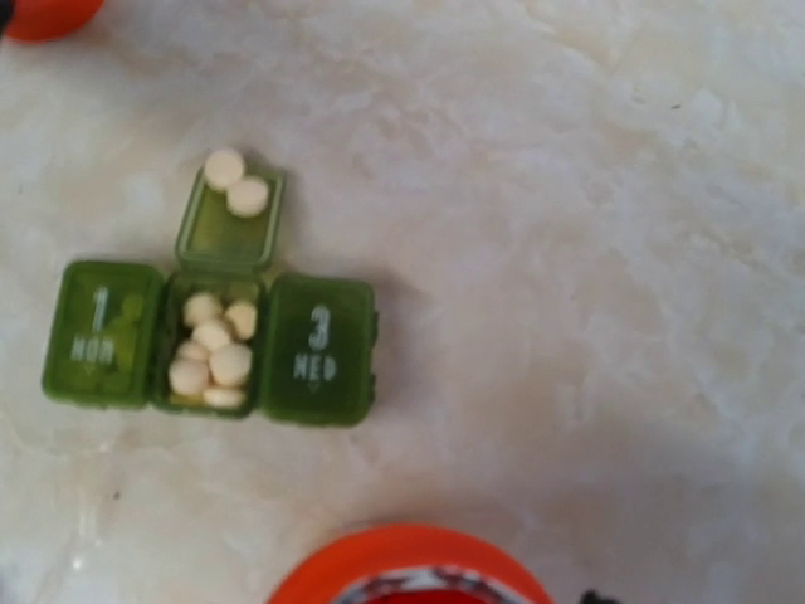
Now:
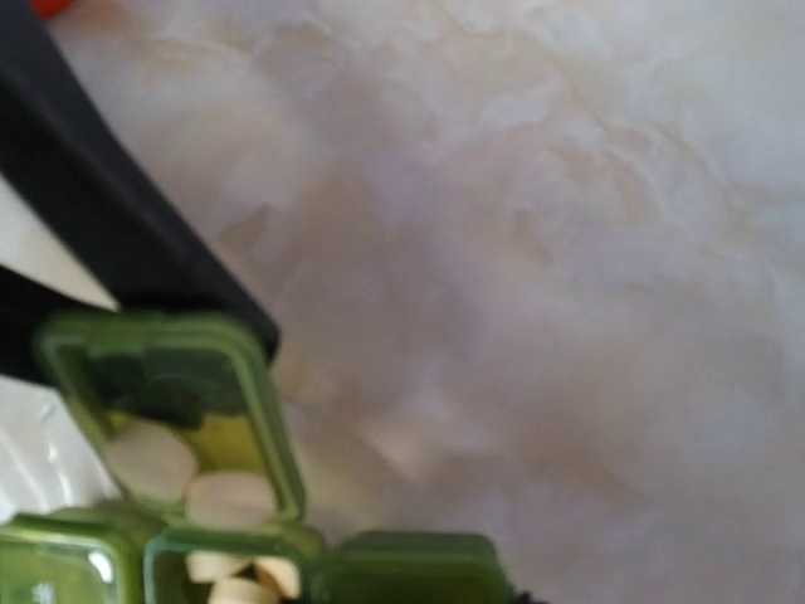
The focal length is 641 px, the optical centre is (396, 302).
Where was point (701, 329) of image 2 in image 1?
[458, 211]
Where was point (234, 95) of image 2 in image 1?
[188, 89]
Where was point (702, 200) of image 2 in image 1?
[458, 147]
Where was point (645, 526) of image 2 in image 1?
[433, 314]
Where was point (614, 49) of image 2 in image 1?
[410, 71]
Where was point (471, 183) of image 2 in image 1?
[328, 137]
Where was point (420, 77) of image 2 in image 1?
[300, 83]
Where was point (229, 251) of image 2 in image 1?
[185, 172]
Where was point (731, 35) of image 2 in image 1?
[478, 64]
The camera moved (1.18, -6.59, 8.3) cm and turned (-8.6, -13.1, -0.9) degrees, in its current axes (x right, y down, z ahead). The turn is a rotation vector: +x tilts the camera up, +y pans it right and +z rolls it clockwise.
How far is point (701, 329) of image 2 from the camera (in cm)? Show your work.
In image 1: (458, 211)
Lens distortion: too large to triangulate
Estimated depth ≈ 11.3 cm
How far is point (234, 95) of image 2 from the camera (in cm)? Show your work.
In image 1: (188, 89)
Lens distortion: too large to triangulate
Estimated depth ≈ 13.4 cm
